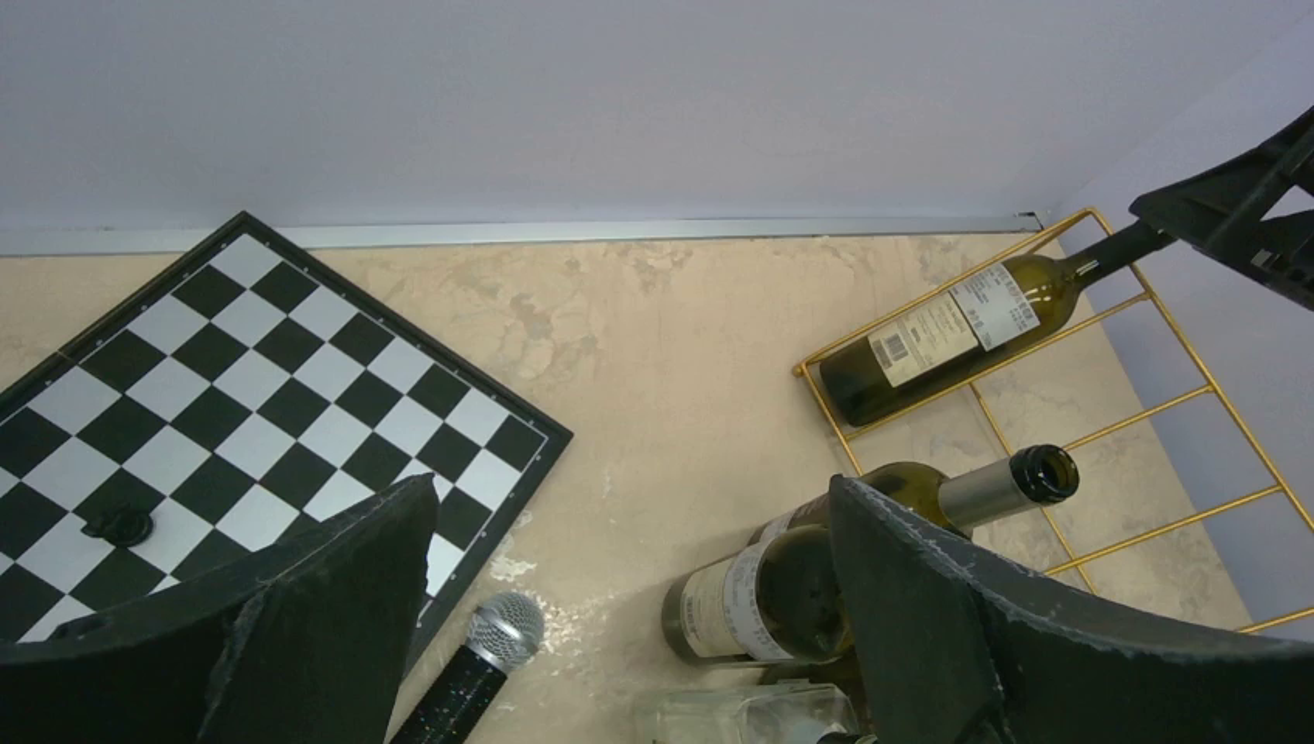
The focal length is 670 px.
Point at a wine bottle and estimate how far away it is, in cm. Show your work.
Position in the image: (1011, 303)
Edge pixels: (976, 274), (1017, 351)
Span in the image = √((1017 − 976)² + (351 − 274)²) = 87 px
Real span ≈ 7.2 cm
Depth = focal length × real span / span in the image = 670 × 7.2 / 87 = 55.4 cm
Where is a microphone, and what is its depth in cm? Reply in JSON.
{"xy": [504, 636], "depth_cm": 43.1}
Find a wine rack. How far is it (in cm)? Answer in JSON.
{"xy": [1046, 236], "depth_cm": 58.2}
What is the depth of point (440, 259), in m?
0.58
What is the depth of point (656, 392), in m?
0.59
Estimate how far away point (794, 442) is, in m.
0.62
